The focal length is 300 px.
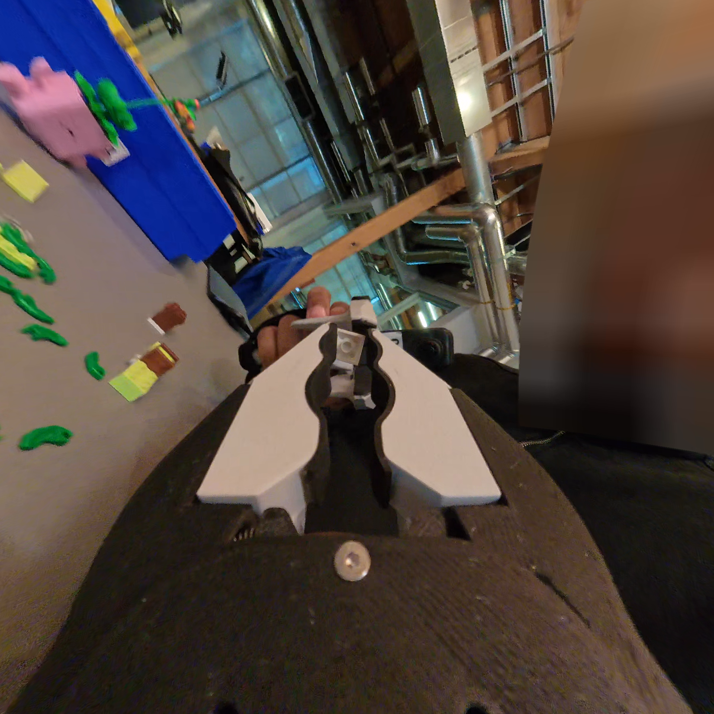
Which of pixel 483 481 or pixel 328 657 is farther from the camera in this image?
pixel 483 481

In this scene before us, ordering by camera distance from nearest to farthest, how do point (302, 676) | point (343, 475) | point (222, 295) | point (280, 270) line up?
point (302, 676) → point (343, 475) → point (222, 295) → point (280, 270)

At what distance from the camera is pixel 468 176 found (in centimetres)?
263.8

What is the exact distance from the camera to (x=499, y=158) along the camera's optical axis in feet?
9.140

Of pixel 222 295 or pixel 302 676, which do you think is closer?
pixel 302 676

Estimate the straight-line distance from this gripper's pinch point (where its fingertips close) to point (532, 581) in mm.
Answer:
120

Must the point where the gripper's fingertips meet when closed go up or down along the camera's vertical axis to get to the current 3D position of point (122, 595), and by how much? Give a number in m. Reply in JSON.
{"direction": "down", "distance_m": 0.054}

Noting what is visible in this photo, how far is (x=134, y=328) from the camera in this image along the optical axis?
22.7 cm

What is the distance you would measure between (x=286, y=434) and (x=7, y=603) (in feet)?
0.305

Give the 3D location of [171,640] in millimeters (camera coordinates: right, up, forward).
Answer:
(-26, -39, 42)

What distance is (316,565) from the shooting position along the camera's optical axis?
5.0 centimetres

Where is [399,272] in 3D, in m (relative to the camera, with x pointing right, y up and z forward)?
(0.681, 1.359, 4.790)

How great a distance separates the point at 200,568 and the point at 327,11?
17.875ft

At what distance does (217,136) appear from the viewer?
217.0 cm

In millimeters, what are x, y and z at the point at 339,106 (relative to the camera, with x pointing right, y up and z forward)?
(-263, 3818, 4560)

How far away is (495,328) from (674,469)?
3.324 meters

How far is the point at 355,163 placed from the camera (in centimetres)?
493.3

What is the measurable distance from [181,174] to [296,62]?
21.258ft

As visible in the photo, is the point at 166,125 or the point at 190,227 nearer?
the point at 166,125

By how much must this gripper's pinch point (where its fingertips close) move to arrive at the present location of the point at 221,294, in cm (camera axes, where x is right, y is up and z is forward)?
(-24.1, 9.7, 38.1)

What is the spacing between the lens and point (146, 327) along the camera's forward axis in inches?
9.66

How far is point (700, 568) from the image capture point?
0.186 meters

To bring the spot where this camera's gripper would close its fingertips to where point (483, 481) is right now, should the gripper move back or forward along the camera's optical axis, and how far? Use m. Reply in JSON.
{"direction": "back", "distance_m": 0.085}

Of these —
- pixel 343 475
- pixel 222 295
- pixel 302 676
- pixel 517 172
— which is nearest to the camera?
pixel 302 676

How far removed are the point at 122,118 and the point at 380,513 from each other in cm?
42.7

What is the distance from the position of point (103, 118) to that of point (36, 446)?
0.307 m

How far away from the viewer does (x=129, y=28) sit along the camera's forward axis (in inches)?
158.53
